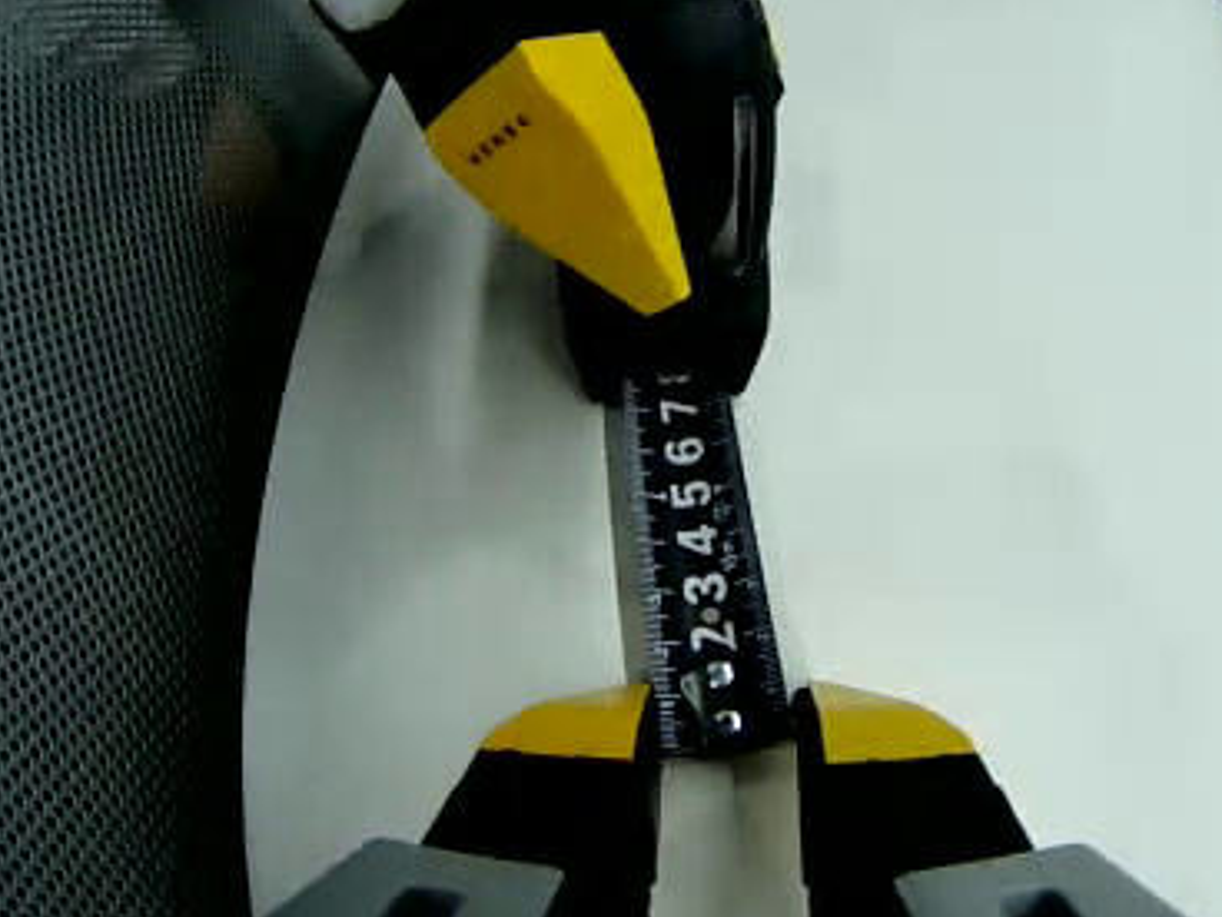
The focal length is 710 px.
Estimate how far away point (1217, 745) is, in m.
0.110
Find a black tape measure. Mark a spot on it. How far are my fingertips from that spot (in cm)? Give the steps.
Where the fingertips would meet: at (726, 684), depth ≈ 12.5 cm
Black tape measure: at (715, 662), depth ≈ 12.0 cm
Forward = object depth - fingertip depth = 12.0 - 12.5 = -0.5 cm
Right of the fingertips ≈ -0.2 cm
Down from the fingertips ≈ -0.7 cm
Total distance = √(forward² + right² + down²) = √((-0.5)² + (-0.2)² + (-0.7)²) = 0.9 cm
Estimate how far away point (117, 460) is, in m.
0.121
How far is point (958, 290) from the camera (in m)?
0.186
